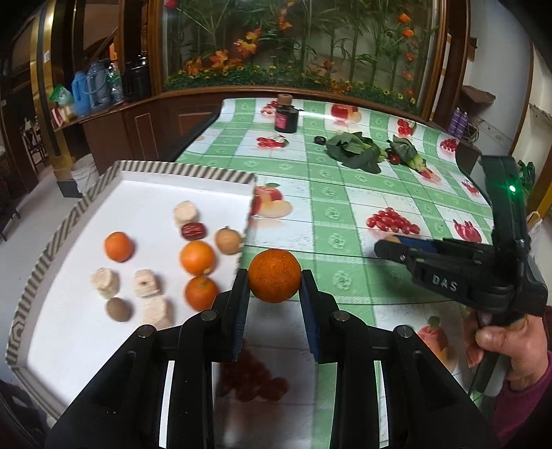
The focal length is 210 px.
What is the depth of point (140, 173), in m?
0.263
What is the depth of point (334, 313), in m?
0.078
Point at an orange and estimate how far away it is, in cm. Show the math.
Pixel: (275, 271)
Edge pixels: (248, 275), (301, 275)
Span in pixels = 301 - 248 = 53 px
Actual span ≈ 2.8 cm
Distance from the camera = focal length · actual span / span in pixels = 210 · 2.8 / 53 = 11.1 cm
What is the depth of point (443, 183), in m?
0.391
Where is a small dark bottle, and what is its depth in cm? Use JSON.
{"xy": [286, 117], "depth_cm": 44.2}
